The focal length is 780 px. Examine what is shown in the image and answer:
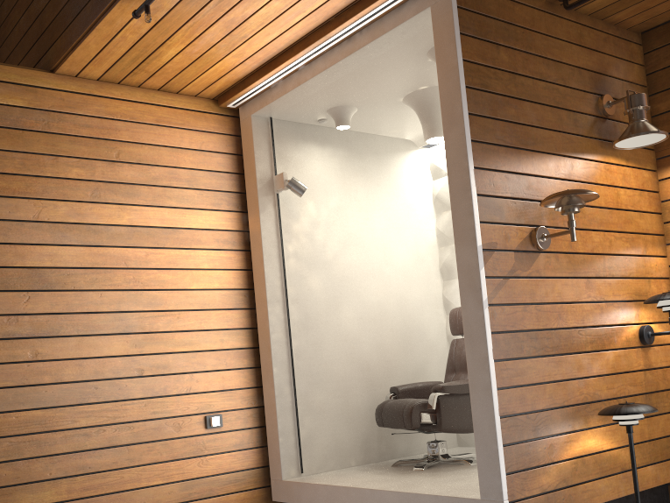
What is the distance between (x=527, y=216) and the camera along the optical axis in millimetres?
3989

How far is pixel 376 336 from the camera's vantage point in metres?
5.68

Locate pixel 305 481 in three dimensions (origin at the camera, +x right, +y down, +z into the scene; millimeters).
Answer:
(-190, 1458, 4820)

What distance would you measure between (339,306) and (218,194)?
45.0 inches

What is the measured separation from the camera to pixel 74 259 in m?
4.61

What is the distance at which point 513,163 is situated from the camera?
3.99m

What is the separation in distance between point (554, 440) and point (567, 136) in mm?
1659

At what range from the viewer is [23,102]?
4.60m

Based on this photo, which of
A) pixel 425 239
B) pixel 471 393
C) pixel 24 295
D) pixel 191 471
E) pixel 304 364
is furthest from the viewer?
pixel 425 239

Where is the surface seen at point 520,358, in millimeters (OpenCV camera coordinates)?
(919, 530, 3802)

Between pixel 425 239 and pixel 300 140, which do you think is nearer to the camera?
pixel 300 140

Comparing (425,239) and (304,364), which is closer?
(304,364)

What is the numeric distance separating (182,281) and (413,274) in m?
1.89

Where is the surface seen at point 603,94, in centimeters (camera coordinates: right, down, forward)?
(157, -91, 462)

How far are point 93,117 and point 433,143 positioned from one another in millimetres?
2208

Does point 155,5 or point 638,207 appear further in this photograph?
point 638,207

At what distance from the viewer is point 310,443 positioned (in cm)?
516

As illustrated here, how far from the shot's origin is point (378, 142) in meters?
6.04

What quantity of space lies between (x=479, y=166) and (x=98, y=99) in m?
2.47

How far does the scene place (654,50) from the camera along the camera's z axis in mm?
4942

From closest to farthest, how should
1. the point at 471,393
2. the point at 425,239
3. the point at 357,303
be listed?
the point at 471,393
the point at 357,303
the point at 425,239

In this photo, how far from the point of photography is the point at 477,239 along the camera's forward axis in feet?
12.2

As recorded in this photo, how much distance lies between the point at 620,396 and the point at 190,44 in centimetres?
312
